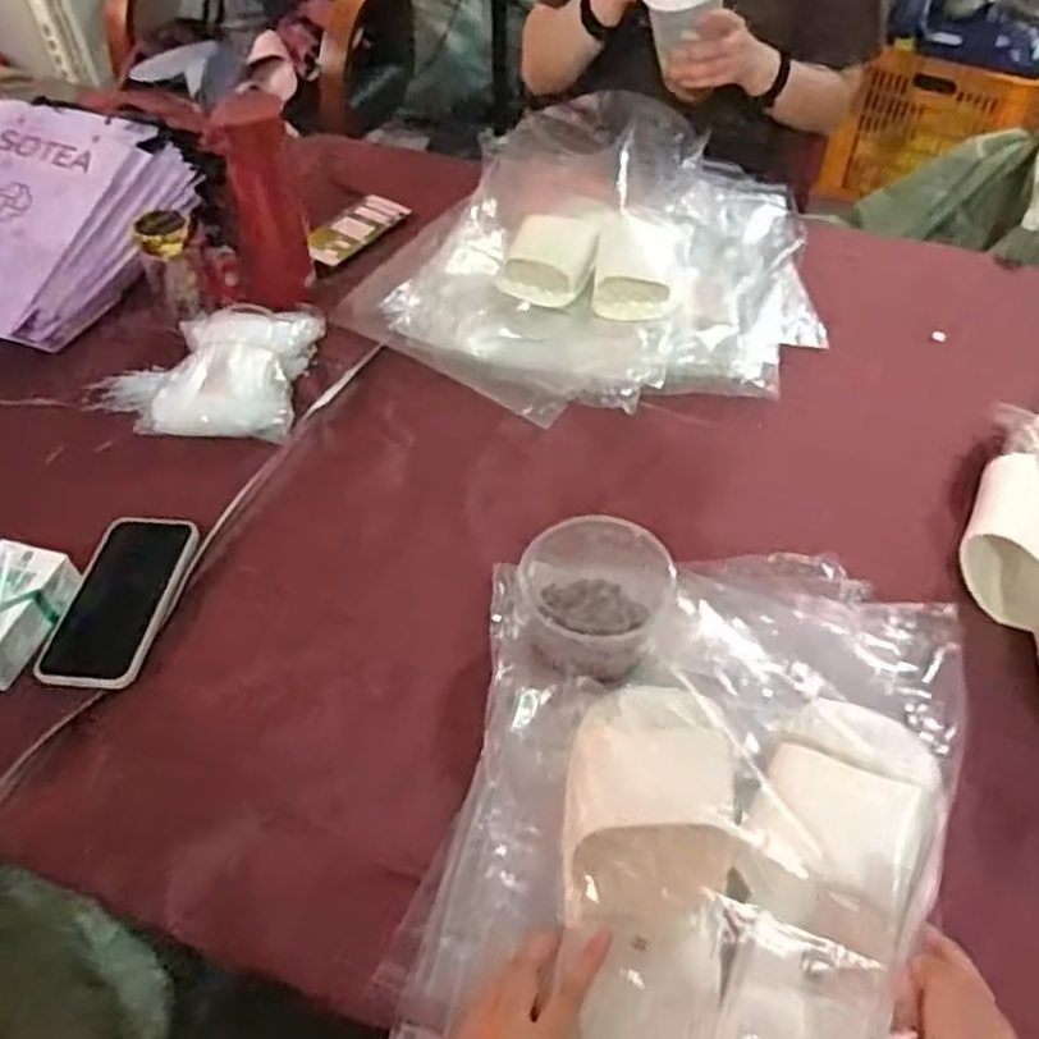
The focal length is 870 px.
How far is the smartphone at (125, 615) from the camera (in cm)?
72.5
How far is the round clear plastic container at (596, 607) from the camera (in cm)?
67.9
